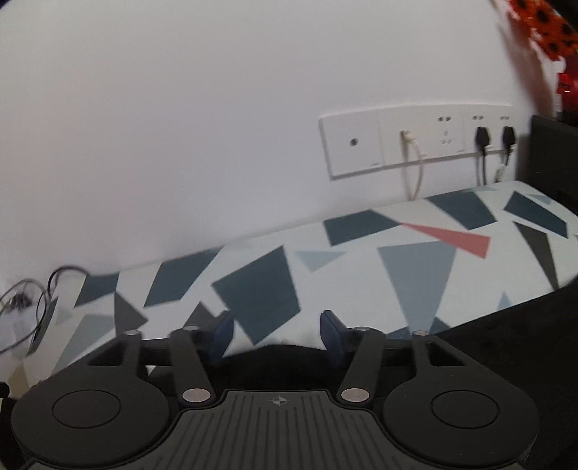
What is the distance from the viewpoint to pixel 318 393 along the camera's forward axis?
0.058 metres

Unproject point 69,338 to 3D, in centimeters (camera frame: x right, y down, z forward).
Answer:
(-31.4, 13.1, 30.8)

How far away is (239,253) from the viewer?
15.03 inches

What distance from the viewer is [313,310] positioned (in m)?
0.258

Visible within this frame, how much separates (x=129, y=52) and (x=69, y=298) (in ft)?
1.424

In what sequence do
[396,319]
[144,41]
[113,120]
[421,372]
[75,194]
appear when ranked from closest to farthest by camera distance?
[421,372] → [396,319] → [144,41] → [113,120] → [75,194]

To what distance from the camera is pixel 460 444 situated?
0.111 ft

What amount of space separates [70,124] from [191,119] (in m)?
0.215

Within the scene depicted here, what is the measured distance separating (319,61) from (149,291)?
400 millimetres

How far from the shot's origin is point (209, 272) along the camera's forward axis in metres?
0.361

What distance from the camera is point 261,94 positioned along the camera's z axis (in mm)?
318

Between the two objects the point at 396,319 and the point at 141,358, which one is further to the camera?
the point at 396,319

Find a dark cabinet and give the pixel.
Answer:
[553,156]

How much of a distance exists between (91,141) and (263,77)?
10.99 inches

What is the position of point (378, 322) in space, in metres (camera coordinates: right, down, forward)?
(0.092, 0.062, 0.223)

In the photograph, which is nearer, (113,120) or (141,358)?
(141,358)

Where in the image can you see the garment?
(506, 333)

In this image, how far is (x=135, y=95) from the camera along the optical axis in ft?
0.983

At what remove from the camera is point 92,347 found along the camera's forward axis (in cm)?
27.5
